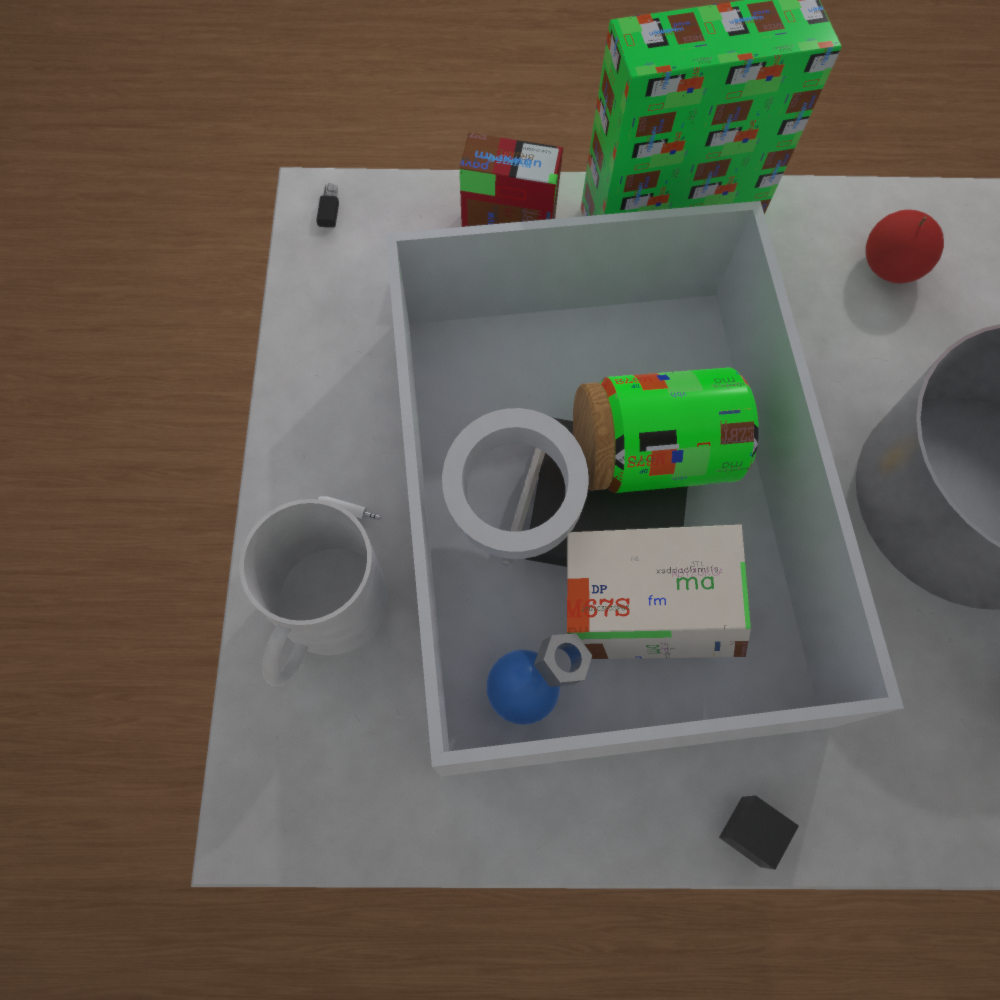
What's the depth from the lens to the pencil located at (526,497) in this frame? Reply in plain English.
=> Roughly 66.5 cm.
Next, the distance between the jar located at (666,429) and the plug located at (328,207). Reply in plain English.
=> My estimate is 41.0 cm.
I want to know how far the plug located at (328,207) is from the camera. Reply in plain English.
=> It's 79.8 cm away.
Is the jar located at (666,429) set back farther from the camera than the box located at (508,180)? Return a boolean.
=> false
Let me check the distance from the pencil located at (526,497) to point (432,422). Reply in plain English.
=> Straight line: 12.1 cm.
